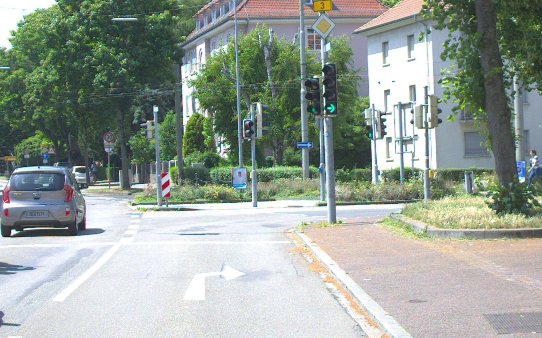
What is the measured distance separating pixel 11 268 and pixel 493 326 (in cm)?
1002

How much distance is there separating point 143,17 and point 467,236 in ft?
186

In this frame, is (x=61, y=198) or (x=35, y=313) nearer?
(x=35, y=313)

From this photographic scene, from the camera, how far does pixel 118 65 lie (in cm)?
7593

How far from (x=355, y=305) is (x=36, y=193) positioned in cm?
1458

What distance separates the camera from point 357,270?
720 inches

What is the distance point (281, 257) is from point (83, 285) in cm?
515

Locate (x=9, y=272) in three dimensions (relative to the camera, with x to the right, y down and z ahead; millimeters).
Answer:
(-3705, 1461, 19386)

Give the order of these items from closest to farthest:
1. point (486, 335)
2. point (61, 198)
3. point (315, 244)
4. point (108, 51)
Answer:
point (486, 335)
point (315, 244)
point (61, 198)
point (108, 51)

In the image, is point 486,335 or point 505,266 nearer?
point 486,335

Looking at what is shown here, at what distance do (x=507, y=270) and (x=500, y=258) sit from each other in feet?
6.09

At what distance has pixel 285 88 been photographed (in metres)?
74.7

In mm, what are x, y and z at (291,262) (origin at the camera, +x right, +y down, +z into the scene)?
(307, 1400, 20793)

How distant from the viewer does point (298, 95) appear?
244 ft

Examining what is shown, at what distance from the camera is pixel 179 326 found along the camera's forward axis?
12.9 m

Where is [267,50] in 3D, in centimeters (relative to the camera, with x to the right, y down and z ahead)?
(-19, -676, 7870)

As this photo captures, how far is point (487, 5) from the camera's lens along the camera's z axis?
948 inches

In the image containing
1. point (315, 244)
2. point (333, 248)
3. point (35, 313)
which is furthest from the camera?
point (315, 244)

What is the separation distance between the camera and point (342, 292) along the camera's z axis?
16137 millimetres

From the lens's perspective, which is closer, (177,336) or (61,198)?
(177,336)

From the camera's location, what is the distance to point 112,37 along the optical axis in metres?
77.7

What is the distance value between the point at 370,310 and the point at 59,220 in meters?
14.8

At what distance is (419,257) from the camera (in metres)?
19.8
